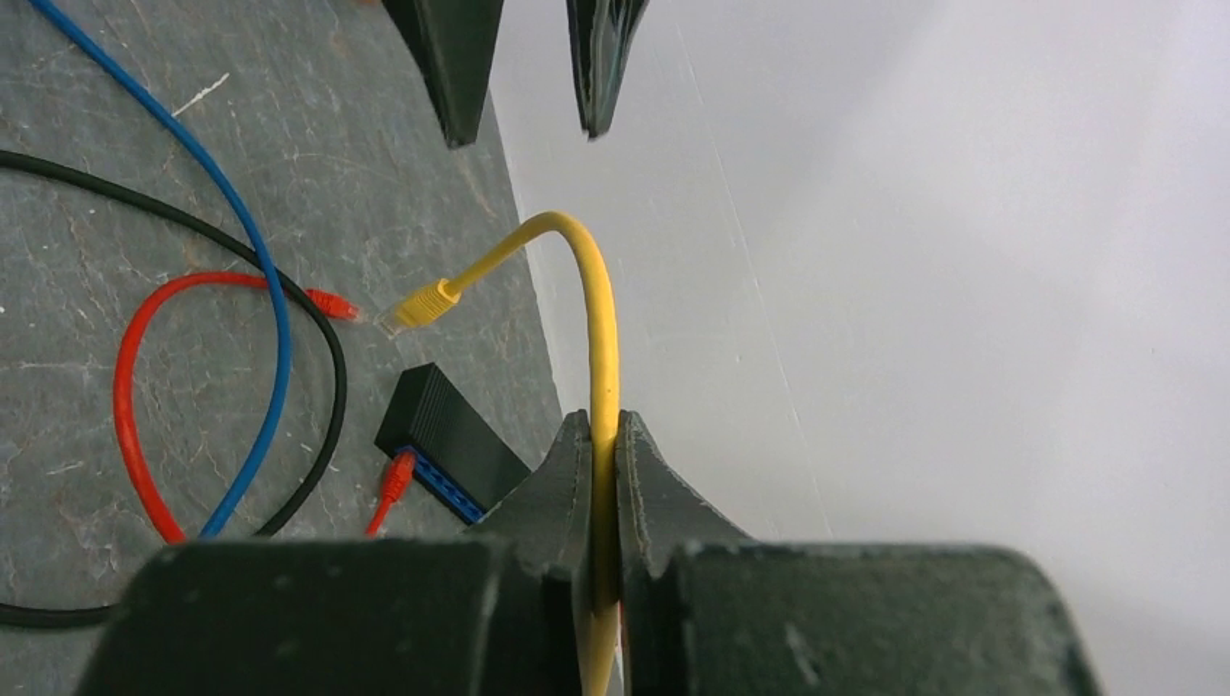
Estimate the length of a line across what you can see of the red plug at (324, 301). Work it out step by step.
Actual size ≈ 3.6 cm
Edge pixels: (304, 291), (357, 318)
Size in the image = sqrt((357 - 304)^2 + (318 - 291)^2) = 59 px
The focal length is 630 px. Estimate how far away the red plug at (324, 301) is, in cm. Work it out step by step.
Depth = focal length * actual size / size in the image = 630 * 3.6 / 59 = 38.4 cm
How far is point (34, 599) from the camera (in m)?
0.223
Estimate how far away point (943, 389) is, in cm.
57.6
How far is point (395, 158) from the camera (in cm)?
52.4
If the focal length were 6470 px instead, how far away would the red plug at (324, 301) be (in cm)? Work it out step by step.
Depth = focal length * actual size / size in the image = 6470 * 3.6 / 59 = 394.8 cm
